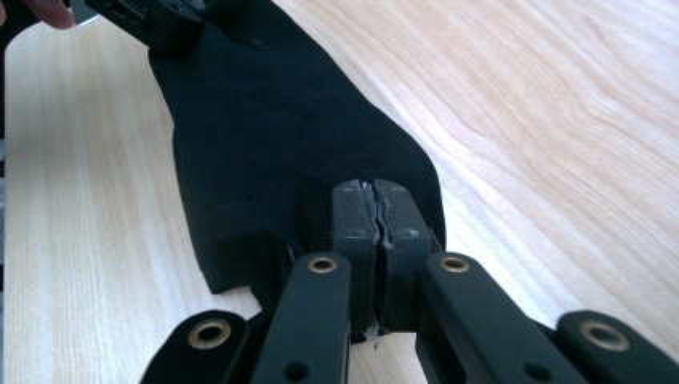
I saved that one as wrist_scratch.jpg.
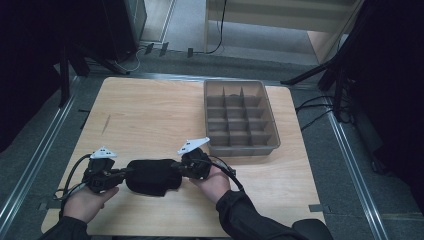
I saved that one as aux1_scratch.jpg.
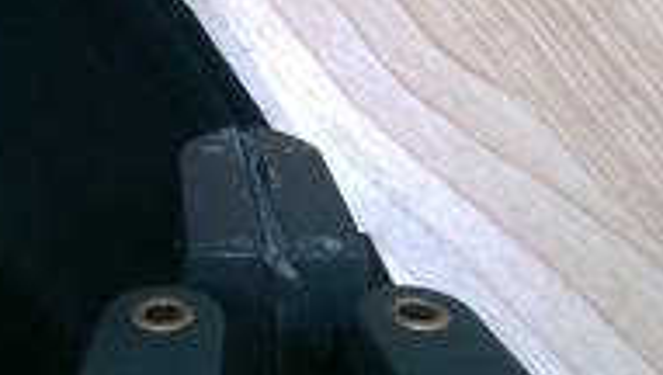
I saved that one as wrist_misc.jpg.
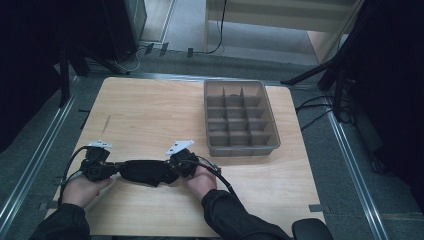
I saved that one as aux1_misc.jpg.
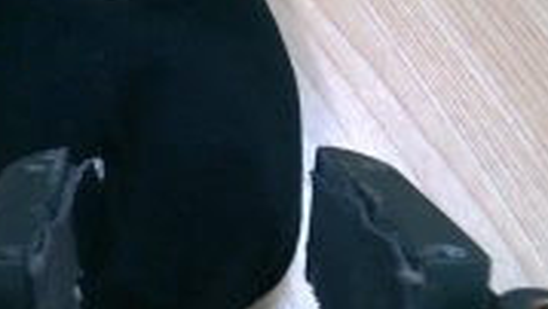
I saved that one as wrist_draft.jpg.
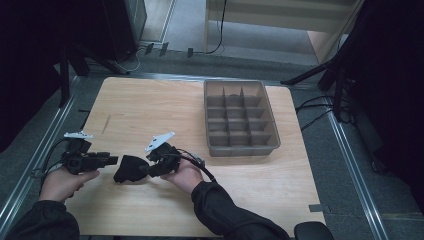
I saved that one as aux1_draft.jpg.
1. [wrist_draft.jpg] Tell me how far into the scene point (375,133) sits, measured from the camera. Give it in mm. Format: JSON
{"estimate_mm": 173}
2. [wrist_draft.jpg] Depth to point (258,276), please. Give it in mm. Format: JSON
{"estimate_mm": 146}
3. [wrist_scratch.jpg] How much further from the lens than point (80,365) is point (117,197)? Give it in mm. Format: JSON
{"estimate_mm": 41}
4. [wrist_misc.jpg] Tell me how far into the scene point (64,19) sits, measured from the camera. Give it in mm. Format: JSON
{"estimate_mm": 114}
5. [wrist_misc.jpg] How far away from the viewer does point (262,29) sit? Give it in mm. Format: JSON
{"estimate_mm": 132}
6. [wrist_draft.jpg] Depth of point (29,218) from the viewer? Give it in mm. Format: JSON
{"estimate_mm": 75}
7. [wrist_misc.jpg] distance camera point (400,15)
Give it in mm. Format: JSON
{"estimate_mm": 136}
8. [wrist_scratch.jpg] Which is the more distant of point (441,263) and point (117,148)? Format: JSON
{"estimate": "point (117,148)"}
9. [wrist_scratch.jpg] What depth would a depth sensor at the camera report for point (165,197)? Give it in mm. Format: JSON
{"estimate_mm": 192}
